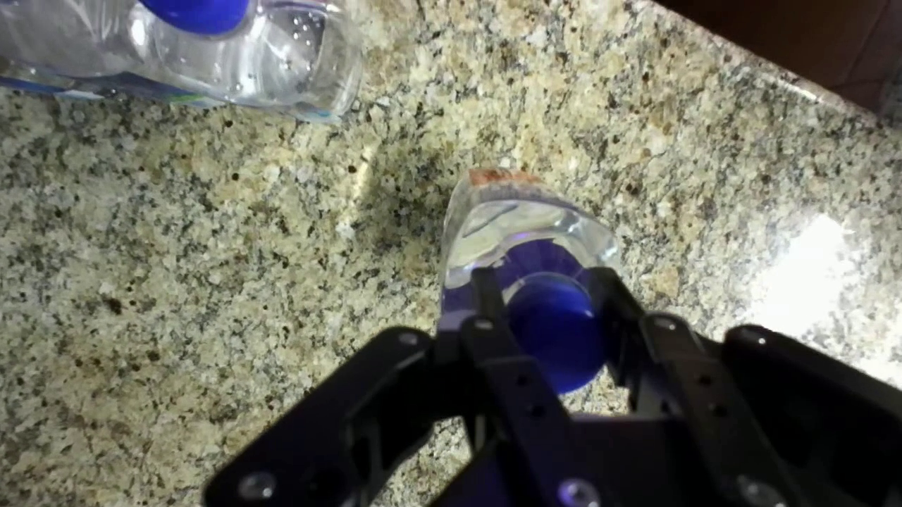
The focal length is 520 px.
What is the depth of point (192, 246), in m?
0.34
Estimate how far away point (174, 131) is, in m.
0.33
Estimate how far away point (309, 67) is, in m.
0.21
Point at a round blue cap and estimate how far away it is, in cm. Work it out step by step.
Location: (552, 322)
Edge pixels: (525, 284), (596, 374)
Size in the image = sqrt((596 - 525)^2 + (374 - 284)^2) = 115 px
Actual size ≈ 3.4 cm
Depth = focal length * actual size / size in the image = 520 * 3.4 / 115 = 15.4 cm
